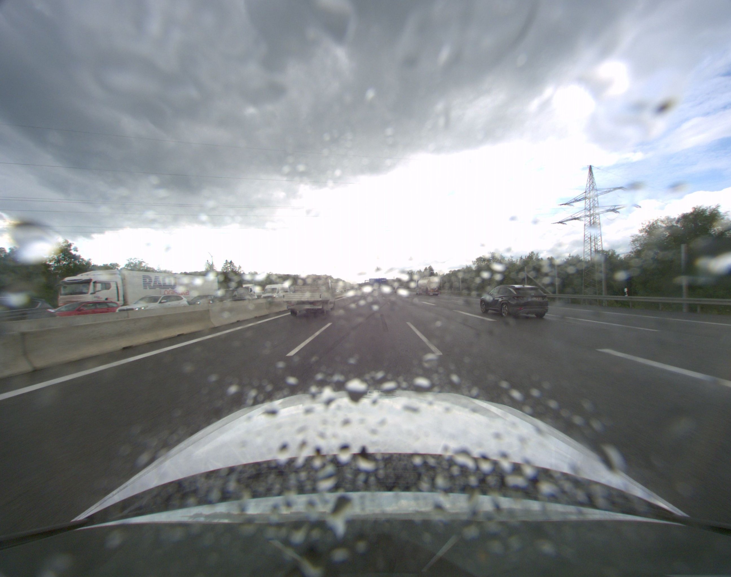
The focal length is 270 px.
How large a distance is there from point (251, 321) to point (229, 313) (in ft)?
3.70

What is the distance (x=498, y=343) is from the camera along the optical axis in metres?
7.37

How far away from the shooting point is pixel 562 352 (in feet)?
20.2

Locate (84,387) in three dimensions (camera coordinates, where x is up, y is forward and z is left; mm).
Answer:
(-1697, 4661, 4874)

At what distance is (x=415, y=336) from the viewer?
28.3ft

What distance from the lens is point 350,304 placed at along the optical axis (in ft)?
87.6

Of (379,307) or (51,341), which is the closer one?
(51,341)

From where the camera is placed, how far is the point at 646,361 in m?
5.32

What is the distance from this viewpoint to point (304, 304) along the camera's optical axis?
13.2 m

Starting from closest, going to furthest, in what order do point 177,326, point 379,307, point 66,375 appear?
point 66,375, point 177,326, point 379,307

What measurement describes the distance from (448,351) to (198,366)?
5524 millimetres

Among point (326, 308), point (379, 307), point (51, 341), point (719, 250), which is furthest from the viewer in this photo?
point (719, 250)

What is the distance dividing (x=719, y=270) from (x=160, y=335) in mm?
52715

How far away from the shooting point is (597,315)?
13613mm

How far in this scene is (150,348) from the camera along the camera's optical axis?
7472 mm

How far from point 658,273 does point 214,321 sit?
5214 cm

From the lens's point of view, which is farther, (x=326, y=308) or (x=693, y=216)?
(x=693, y=216)

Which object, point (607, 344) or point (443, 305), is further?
point (443, 305)

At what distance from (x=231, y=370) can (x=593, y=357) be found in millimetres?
7348

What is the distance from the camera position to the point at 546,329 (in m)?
9.57

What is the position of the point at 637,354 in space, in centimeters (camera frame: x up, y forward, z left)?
(-144, 587, -572)

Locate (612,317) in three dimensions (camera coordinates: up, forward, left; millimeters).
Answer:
(-1391, 12623, -11173)

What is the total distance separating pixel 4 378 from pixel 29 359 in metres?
0.53
